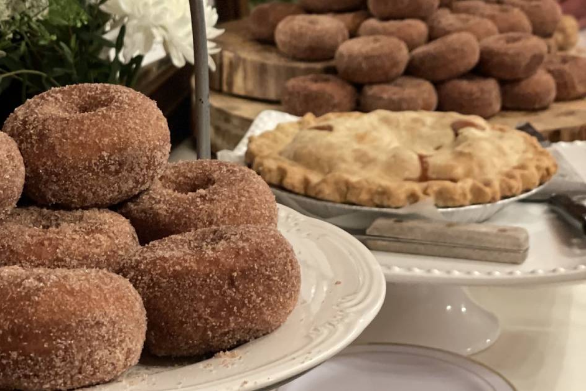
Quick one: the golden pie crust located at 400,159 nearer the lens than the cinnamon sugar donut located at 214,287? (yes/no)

No

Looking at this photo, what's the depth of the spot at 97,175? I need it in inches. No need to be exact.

24 in

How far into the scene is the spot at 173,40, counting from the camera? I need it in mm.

877 mm

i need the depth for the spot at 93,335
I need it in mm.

544 mm

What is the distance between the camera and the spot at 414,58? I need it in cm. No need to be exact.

121 cm

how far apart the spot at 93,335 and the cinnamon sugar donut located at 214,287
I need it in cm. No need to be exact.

7 cm

